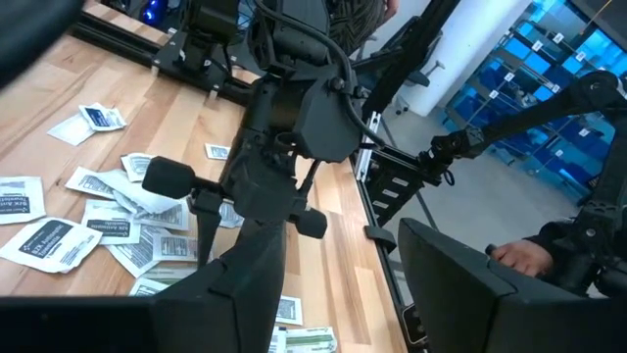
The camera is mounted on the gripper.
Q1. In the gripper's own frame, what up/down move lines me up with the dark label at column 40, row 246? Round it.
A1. 9 cm down

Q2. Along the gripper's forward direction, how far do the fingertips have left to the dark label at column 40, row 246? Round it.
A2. about 14 cm

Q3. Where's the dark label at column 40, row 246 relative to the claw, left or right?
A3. left

